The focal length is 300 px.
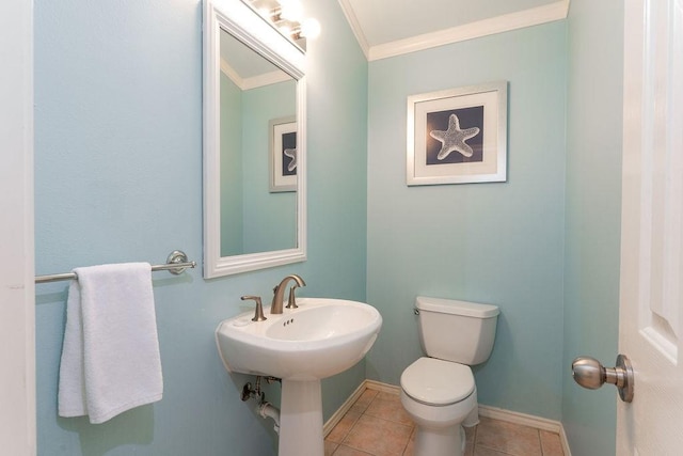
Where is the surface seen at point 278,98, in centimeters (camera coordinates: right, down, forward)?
(-29, -60, 139)

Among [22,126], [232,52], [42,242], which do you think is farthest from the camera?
[232,52]

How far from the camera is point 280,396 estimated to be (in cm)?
140

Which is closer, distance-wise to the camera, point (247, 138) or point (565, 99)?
point (247, 138)

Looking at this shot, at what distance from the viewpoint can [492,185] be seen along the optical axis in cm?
182

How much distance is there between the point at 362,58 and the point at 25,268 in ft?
7.06

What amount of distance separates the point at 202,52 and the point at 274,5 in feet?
1.65

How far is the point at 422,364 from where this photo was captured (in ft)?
5.33

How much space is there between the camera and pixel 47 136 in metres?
0.66

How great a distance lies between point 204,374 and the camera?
1.02m

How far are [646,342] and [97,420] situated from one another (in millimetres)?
1048

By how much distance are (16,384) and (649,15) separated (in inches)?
36.2

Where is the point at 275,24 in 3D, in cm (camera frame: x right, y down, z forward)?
(-29, -89, 131)

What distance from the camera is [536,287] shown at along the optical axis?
5.69ft

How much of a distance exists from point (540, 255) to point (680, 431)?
5.29 ft

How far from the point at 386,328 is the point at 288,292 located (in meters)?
0.97

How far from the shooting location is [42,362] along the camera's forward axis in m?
0.66

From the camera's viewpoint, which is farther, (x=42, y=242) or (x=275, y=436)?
(x=275, y=436)

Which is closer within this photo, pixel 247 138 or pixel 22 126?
pixel 22 126

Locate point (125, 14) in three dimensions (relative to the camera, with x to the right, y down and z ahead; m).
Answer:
(-0.57, -0.56, 0.79)

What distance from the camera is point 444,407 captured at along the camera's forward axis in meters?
1.29

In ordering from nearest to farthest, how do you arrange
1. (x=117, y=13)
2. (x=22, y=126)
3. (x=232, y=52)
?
(x=22, y=126)
(x=117, y=13)
(x=232, y=52)

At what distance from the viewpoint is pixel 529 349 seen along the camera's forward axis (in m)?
1.76
